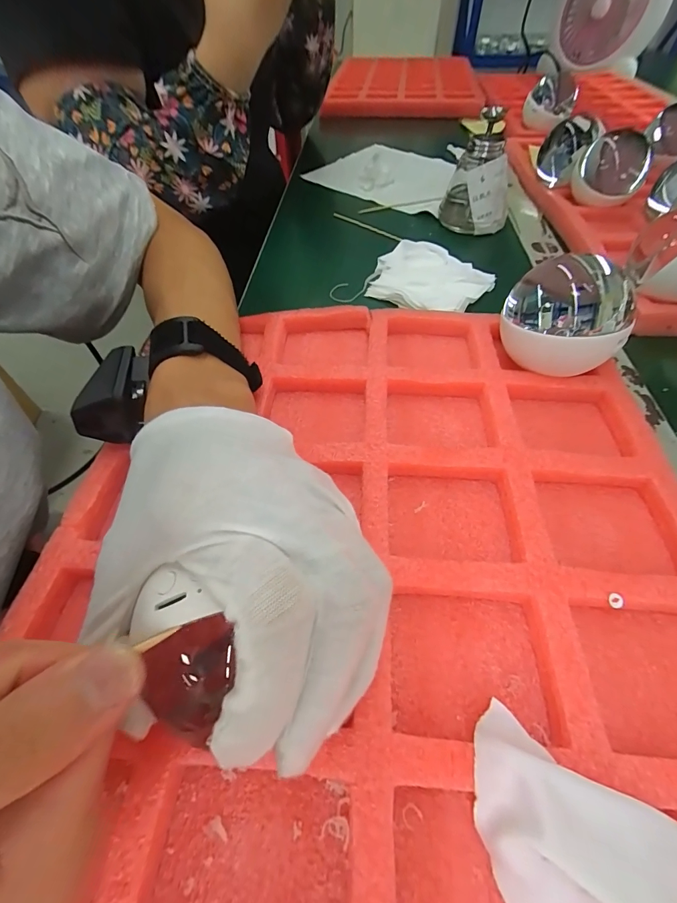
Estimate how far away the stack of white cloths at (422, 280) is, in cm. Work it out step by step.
Opposite edges: (379, 257), (490, 291)
Real size: about 11.5 cm
Size in pixels = sqrt((490 - 379)^2 + (291 - 257)^2) = 116 px
Focal length: about 380 px
Distance = focal length * real size / size in pixels = 380 * 11.5 / 116 = 37.7 cm
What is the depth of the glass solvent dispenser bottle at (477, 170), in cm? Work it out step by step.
Opposite edges: (485, 105), (482, 235)
Real size: about 14.8 cm
Size in pixels = sqrt((485 - 482)^2 + (235 - 105)^2) = 130 px
Distance = focal length * real size / size in pixels = 380 * 14.8 / 130 = 43.3 cm
